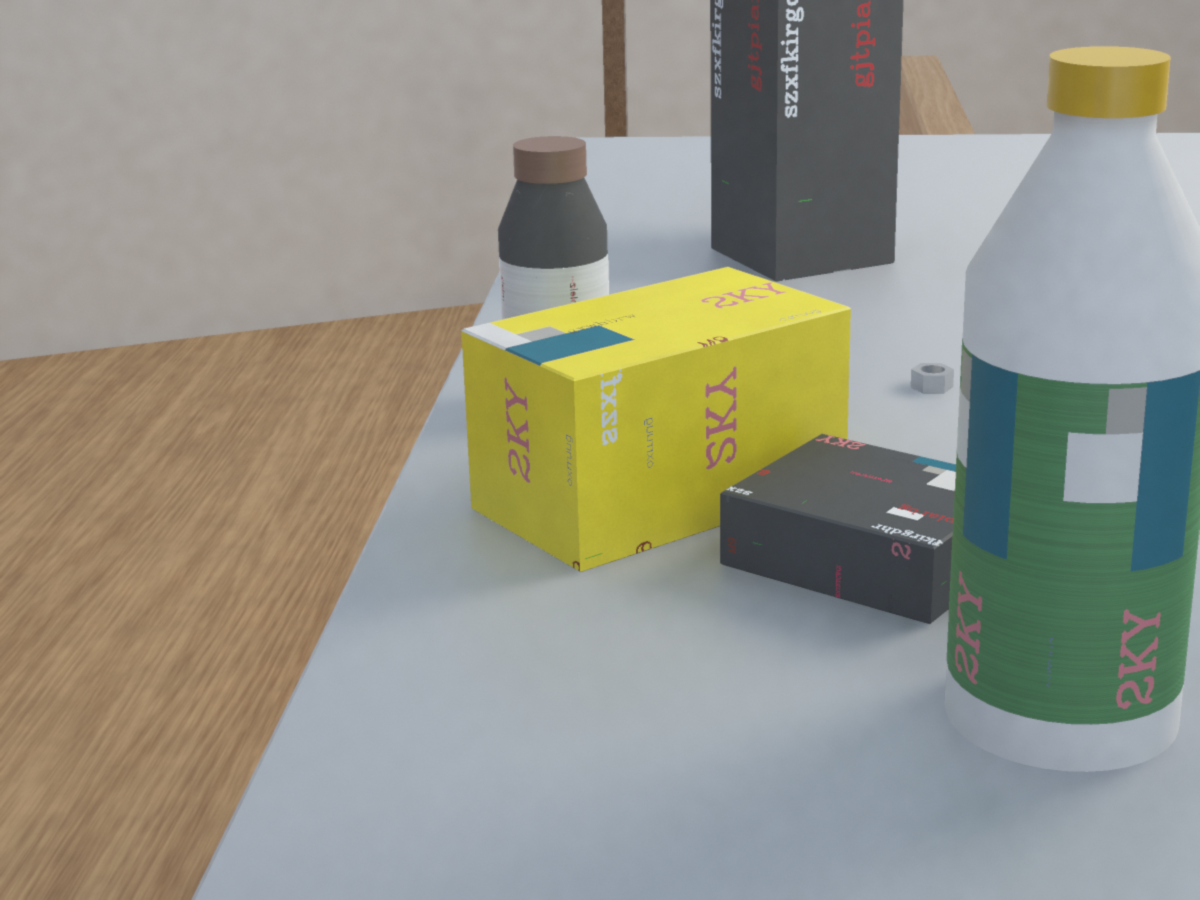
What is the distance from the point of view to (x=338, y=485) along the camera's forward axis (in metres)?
2.766

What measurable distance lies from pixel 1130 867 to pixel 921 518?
164 millimetres

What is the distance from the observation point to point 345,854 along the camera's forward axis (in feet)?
1.589

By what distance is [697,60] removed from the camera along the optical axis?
11.764 ft

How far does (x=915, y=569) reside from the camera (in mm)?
593

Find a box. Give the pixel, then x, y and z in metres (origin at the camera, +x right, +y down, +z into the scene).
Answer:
(646, 408), at (0.016, -0.014, 0.636)

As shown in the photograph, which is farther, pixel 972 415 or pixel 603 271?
pixel 603 271

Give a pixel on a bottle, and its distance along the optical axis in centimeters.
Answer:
(1080,438), 47.7 centimeters

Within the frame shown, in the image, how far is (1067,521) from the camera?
0.486 meters

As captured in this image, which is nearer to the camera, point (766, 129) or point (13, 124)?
point (766, 129)

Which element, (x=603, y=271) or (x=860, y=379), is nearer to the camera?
(x=603, y=271)

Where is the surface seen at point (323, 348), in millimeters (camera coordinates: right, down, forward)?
(-506, -186, 3378)

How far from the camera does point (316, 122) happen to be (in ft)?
11.133

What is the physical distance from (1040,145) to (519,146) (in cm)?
60.1

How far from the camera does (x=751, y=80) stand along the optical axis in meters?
0.948

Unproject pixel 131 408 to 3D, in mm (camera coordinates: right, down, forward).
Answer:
(-789, -70, 3105)

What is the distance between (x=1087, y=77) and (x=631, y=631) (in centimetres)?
23.3

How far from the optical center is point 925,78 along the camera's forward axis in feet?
7.847

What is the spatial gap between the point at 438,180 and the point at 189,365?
59.4cm
